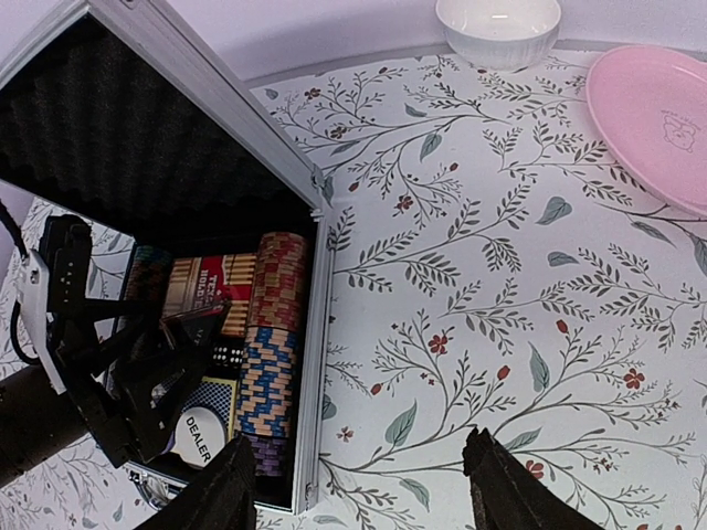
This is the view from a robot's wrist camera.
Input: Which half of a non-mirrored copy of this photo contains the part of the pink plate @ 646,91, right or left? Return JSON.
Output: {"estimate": "right"}
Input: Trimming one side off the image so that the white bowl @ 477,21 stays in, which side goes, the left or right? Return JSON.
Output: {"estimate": "left"}
